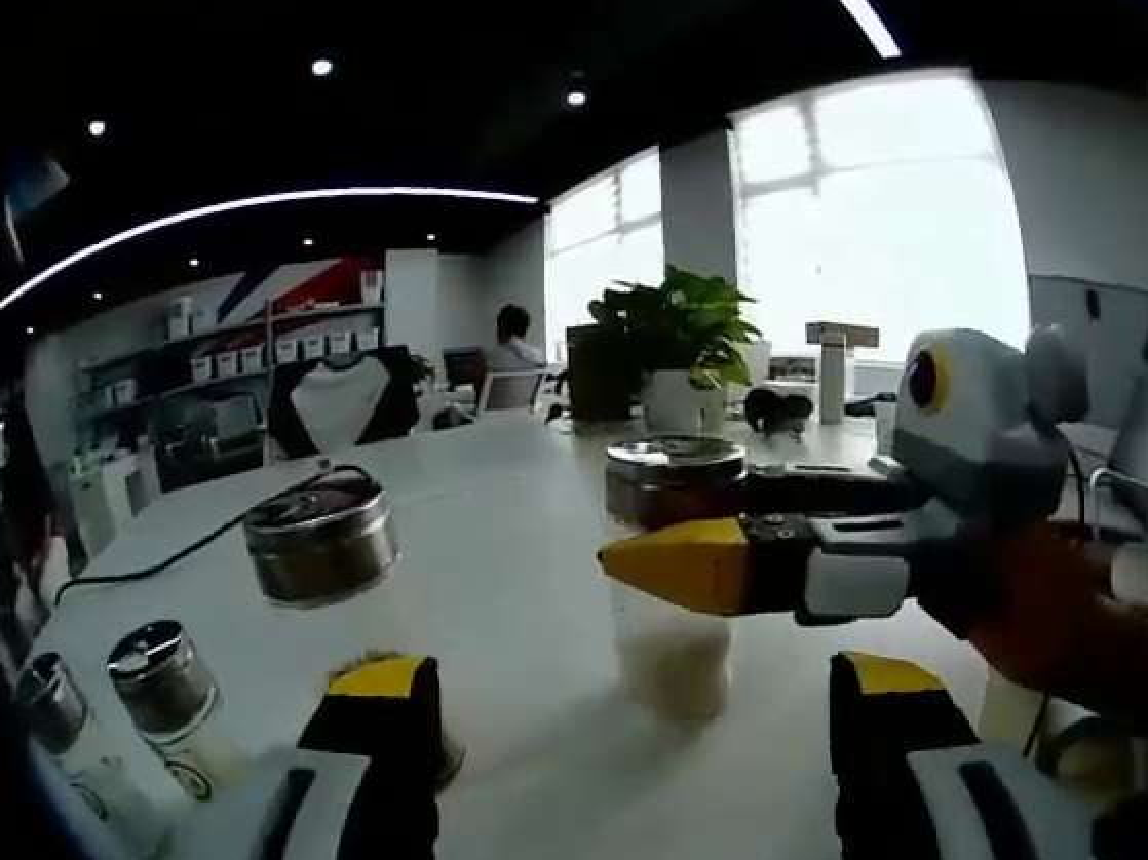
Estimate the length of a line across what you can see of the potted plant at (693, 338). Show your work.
True span ~ 28.2 cm
Edges: (628, 372), (741, 314)
Apparent span = sqrt((741 - 628)**2 + (372 - 314)**2) = 127 px
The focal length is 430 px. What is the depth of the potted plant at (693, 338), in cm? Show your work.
Depth = focal length * true span / apparent span = 430 * 28.2 / 127 = 95.5 cm
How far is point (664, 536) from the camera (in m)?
0.135
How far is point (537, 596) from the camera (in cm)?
28.8
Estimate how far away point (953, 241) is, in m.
1.534
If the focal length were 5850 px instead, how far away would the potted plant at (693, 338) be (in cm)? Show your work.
Depth = focal length * true span / apparent span = 5850 * 28.2 / 127 = 1299.0 cm
